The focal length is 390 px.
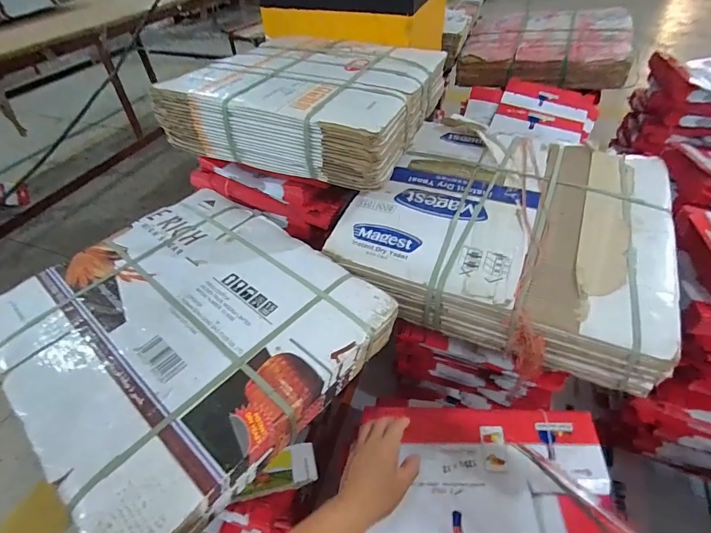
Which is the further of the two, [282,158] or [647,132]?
[647,132]

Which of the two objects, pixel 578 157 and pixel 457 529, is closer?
pixel 457 529

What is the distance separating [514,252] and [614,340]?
0.588ft

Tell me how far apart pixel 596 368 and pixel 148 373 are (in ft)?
2.012

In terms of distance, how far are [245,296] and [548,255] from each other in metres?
0.465

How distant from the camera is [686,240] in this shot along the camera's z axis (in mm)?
809

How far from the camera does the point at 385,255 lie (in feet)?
2.051

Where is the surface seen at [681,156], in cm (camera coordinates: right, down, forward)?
(98.6, -33.3, 117.9)

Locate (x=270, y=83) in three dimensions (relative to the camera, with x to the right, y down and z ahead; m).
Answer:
(-0.157, -0.336, 0.717)

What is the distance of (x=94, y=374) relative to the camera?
489 mm

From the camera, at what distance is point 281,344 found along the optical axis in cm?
51.8

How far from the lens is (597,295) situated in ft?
1.813

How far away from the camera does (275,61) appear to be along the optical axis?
0.808 meters

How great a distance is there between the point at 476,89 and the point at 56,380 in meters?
1.220

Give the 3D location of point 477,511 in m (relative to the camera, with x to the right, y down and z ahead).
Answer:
(0.165, 0.333, 0.529)

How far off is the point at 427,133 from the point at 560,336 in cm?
52.6

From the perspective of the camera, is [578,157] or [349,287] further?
[578,157]

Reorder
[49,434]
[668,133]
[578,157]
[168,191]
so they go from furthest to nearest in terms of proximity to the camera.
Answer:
[168,191] > [668,133] > [578,157] > [49,434]

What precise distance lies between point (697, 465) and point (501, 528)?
62.3 centimetres

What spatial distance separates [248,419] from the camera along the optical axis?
44.8 cm

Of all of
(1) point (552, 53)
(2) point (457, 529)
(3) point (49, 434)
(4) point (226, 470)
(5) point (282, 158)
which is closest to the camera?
(4) point (226, 470)

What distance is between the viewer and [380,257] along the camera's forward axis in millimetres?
624

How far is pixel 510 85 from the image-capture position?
1167 millimetres
